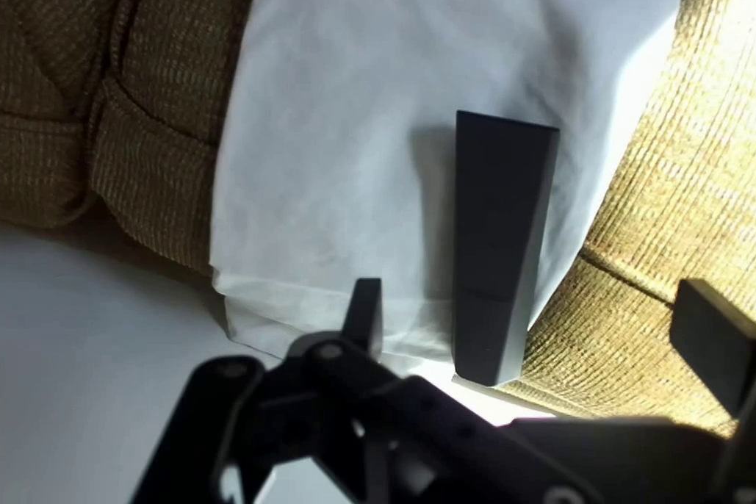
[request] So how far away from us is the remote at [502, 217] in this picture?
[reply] 25.4 centimeters
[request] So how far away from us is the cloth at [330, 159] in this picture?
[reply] 26.3 centimeters
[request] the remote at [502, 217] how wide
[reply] 4.3 centimeters
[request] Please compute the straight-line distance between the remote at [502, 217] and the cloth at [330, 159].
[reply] 8.8 centimeters
